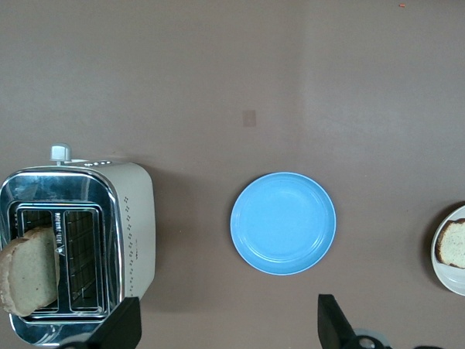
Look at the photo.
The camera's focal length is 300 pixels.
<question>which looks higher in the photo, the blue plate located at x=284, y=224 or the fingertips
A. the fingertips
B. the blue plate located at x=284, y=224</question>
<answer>B.</answer>
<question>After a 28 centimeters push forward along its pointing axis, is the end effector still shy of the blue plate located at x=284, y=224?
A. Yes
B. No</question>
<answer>A.</answer>
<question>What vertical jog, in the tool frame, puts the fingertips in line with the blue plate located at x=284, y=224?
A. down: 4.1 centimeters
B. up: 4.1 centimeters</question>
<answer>A.</answer>
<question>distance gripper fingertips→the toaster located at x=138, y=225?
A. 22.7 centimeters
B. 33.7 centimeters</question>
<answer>B.</answer>
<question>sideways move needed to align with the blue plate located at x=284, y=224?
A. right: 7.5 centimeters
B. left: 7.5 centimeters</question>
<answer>A.</answer>
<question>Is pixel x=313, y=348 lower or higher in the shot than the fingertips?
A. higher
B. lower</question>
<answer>B.</answer>
